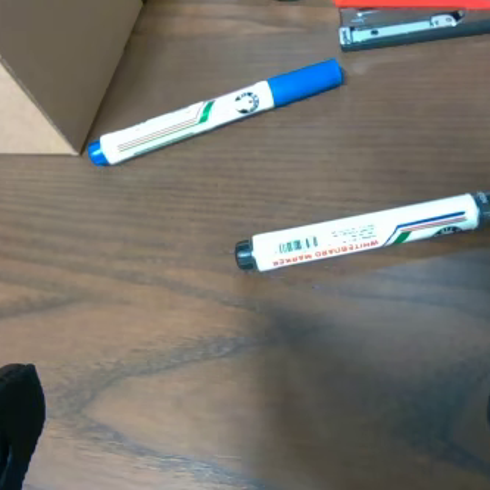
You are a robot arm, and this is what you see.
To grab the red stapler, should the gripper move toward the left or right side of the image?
right
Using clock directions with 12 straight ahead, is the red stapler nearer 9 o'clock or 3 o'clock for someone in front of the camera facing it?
9 o'clock
